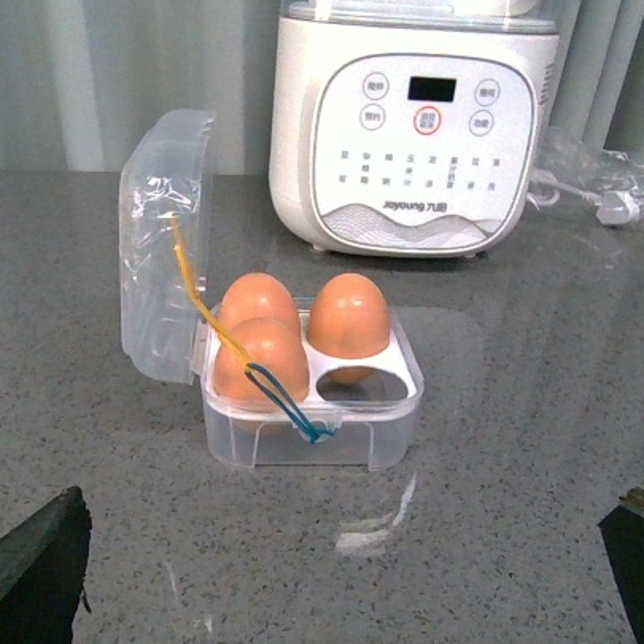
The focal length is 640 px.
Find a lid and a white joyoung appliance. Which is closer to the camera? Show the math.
Lid: pixel (166, 177), depth ≈ 22.1 cm
White joyoung appliance: pixel (409, 94), depth ≈ 41.7 cm
Compare the depths: 22.1 < 41.7
Closer: lid
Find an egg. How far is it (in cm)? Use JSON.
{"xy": [349, 317], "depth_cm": 30.9}
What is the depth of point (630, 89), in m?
0.695
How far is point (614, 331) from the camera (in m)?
0.427
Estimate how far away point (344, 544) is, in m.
0.254
